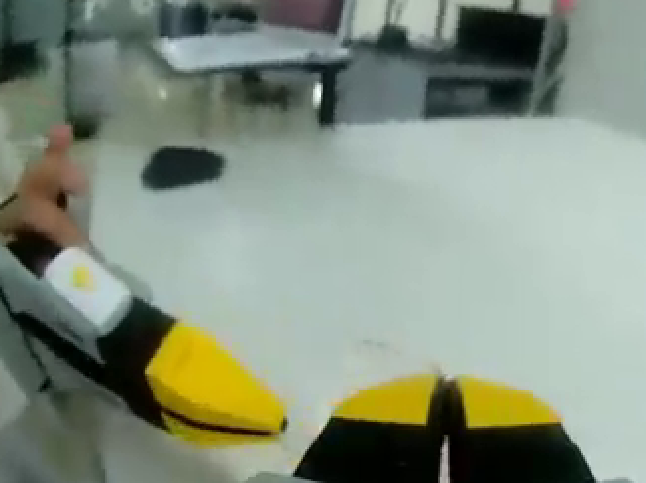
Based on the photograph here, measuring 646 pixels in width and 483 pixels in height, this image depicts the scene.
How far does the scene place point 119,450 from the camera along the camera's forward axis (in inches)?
7.06

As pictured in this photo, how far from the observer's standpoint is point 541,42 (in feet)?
8.35

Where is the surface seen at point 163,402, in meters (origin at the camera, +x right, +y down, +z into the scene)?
(-0.060, 0.058, 0.136)

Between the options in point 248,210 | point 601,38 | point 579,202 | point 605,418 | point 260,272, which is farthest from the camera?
point 601,38

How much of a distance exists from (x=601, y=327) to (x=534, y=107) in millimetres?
2989

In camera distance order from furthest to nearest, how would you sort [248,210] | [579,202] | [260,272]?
[579,202] > [248,210] > [260,272]

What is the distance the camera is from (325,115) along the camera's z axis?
0.82m

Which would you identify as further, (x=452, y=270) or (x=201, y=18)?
(x=201, y=18)

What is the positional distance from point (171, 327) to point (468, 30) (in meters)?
3.94

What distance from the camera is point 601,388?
0.686 ft

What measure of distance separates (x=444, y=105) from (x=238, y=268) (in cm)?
231.2

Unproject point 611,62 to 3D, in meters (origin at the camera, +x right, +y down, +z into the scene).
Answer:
(2.050, -1.292, 2.314)

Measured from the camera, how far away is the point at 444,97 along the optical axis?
2316 mm

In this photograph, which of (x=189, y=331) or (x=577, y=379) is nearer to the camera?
(x=189, y=331)

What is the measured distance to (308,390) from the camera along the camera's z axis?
22.7 cm

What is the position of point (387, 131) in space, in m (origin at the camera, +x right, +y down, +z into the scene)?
(0.111, -0.194, 0.720)

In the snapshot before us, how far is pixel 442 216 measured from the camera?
42.7 centimetres

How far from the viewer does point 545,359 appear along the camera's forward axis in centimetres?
24.0

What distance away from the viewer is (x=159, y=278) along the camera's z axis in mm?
311

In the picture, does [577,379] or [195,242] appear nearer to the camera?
[577,379]

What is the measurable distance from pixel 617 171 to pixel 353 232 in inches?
21.83

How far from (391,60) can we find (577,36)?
1549 millimetres

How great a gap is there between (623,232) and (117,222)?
550 mm
